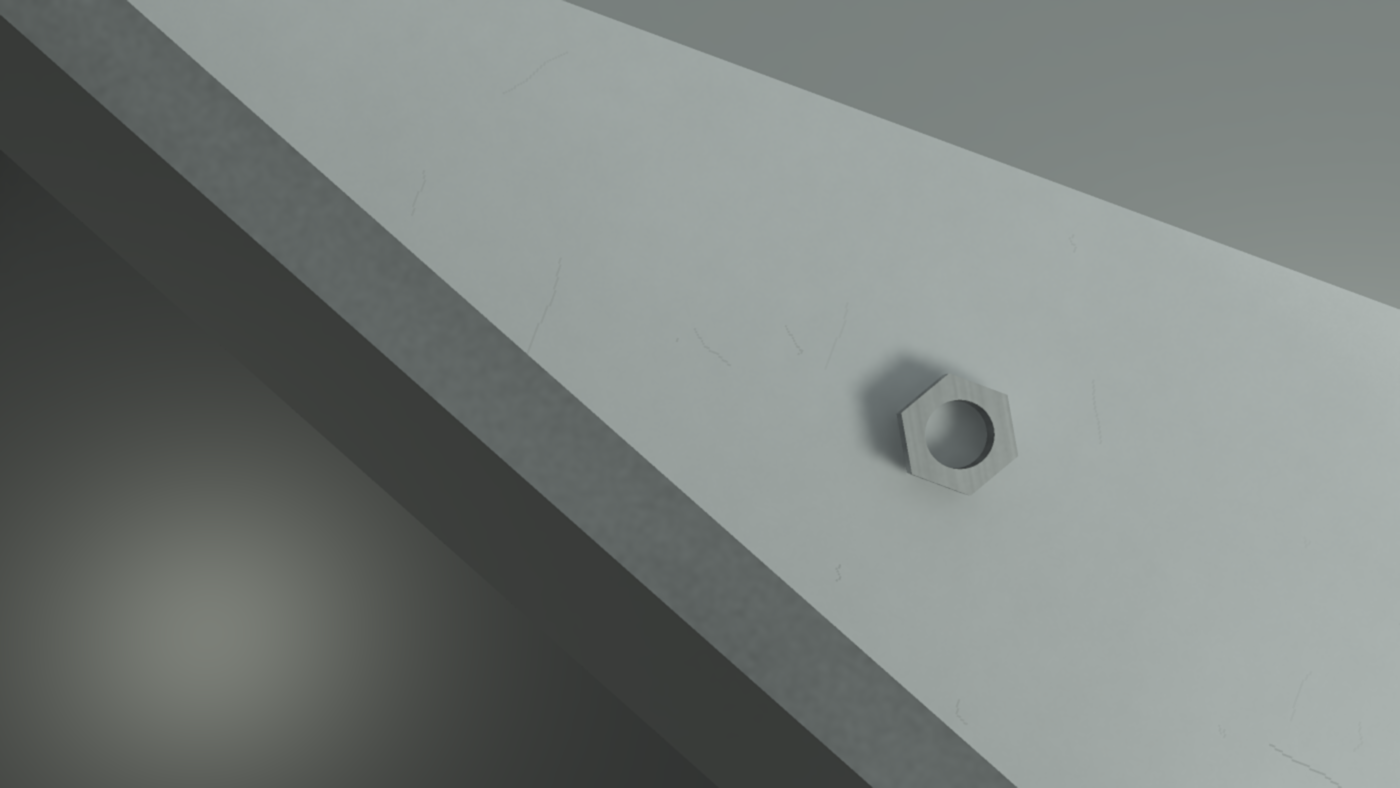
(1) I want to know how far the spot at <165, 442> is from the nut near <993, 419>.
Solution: It's about 12.5 cm.
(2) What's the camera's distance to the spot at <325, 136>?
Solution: About 29.5 cm from the camera.
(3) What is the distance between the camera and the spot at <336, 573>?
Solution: 29.1 cm.
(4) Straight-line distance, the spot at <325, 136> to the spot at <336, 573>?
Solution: It comes to 6.7 cm.
